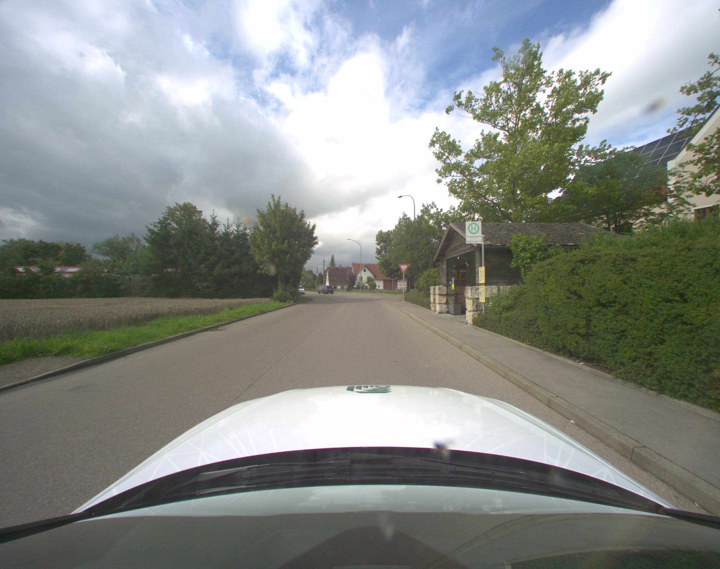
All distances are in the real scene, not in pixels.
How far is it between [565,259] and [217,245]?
29909 millimetres

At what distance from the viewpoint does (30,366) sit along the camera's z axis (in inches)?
201

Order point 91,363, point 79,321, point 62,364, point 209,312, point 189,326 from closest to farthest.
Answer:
point 62,364 → point 91,363 → point 79,321 → point 189,326 → point 209,312

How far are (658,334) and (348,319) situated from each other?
1032cm

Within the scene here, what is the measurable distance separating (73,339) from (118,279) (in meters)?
25.8

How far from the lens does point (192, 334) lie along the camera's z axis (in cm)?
904

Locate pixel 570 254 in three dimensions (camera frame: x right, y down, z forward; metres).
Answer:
(3.41, -0.46, 4.47)

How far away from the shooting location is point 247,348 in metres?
6.75

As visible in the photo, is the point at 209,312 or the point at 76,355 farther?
the point at 209,312

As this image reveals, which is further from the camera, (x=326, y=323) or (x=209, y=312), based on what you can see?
(x=209, y=312)

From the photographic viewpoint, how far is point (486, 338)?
6709 mm

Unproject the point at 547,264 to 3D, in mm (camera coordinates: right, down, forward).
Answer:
(3355, -342, 4956)

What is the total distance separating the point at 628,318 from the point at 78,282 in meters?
36.8

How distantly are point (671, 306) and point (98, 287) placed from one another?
35941 mm

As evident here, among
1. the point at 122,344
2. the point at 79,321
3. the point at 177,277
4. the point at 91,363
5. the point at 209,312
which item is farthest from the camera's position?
the point at 177,277

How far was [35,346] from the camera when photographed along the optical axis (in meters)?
5.75

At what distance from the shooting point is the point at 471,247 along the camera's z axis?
9.78m

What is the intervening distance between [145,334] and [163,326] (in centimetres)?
104

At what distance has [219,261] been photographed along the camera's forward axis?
27267 millimetres

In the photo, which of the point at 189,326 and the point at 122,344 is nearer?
the point at 122,344

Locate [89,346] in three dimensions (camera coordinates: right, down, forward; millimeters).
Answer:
(-6334, 1443, 6200)

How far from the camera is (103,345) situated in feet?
20.7

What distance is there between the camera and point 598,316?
385 centimetres
